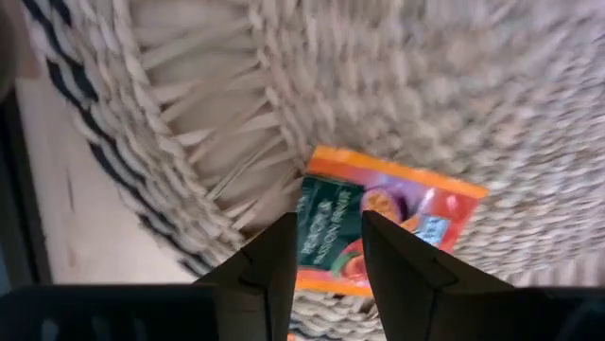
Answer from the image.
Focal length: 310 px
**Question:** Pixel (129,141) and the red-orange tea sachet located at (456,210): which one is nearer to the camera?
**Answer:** pixel (129,141)

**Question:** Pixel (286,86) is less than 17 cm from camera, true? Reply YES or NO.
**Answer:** YES

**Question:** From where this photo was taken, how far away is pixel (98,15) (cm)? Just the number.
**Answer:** 9

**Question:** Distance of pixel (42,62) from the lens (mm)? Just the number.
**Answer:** 94

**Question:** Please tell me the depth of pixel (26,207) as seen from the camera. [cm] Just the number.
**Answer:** 11

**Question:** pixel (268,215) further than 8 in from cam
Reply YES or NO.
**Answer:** NO

